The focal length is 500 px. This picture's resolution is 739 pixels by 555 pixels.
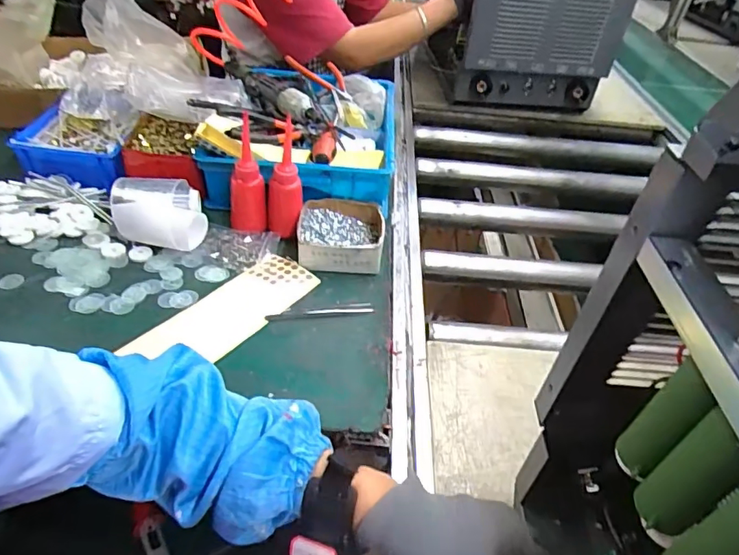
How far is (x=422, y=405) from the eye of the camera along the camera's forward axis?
536 mm

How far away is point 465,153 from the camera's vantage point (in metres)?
1.11

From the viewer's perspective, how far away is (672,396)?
0.26m

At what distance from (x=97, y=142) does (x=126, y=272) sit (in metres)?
0.24

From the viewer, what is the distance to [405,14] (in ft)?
3.45

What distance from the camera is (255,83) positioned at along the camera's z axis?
835 mm

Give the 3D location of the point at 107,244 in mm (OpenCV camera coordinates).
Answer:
(-334, -42, 640)

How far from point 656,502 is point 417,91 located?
43.11 inches

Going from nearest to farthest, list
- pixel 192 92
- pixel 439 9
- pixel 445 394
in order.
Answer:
pixel 445 394 → pixel 192 92 → pixel 439 9

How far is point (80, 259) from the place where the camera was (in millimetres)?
622

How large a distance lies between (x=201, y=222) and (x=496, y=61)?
75.7cm

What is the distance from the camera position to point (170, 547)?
2.529ft

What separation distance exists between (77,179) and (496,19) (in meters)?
0.82

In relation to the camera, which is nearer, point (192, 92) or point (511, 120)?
point (192, 92)

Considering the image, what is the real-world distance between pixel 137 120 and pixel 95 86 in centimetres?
7.6

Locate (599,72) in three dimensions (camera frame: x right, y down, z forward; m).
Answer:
(0.491, -0.436, 1.072)

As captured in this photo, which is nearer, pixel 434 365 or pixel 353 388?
pixel 353 388

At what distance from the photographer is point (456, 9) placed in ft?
3.53

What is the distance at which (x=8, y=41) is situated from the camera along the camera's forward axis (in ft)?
2.72

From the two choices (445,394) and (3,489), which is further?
(445,394)

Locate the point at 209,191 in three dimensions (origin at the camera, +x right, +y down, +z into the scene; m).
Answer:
(-0.229, -0.123, 0.718)

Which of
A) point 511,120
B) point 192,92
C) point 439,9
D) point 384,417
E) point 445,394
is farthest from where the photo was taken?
point 511,120

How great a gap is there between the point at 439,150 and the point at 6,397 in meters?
0.98
